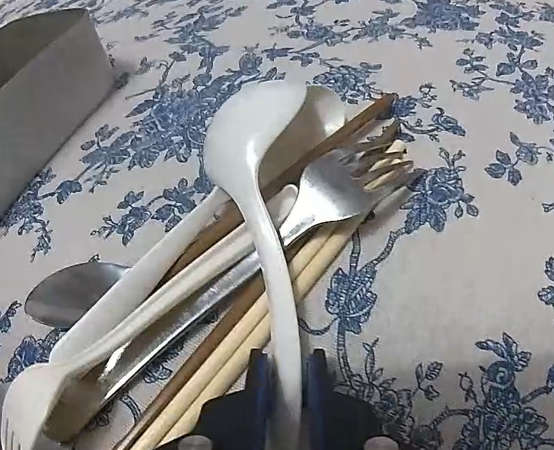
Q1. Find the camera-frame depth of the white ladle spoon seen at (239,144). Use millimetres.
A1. About 157 millimetres

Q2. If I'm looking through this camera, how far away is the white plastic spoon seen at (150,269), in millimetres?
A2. About 142 millimetres

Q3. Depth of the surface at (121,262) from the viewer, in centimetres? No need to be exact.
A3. About 16 centimetres

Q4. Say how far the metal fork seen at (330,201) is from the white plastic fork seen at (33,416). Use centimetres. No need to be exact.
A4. About 12 centimetres

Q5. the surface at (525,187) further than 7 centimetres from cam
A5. Yes

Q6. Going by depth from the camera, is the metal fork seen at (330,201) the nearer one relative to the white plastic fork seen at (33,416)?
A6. No

